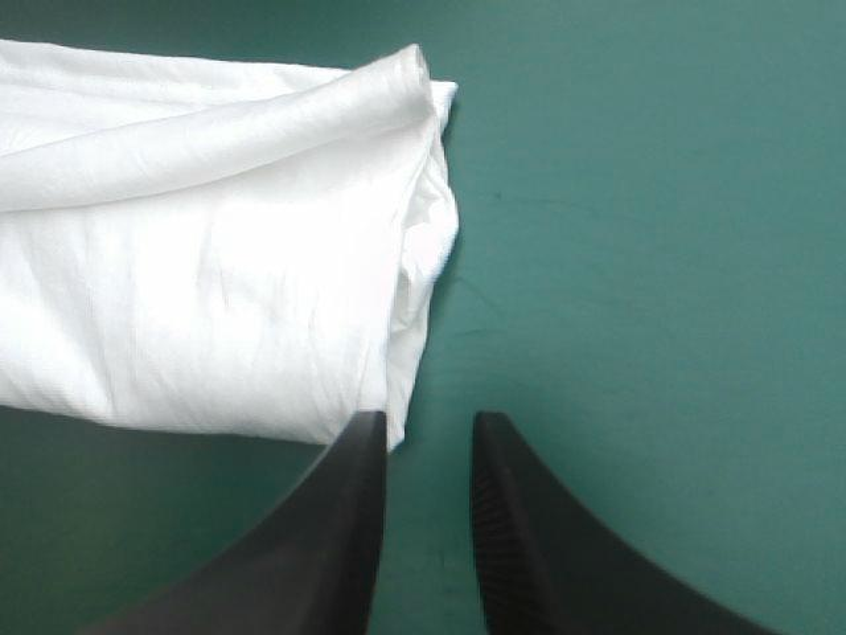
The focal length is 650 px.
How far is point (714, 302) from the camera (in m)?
0.240
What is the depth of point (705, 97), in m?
0.259
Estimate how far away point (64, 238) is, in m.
0.277
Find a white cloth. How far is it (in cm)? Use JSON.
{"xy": [228, 232], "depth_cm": 26.2}
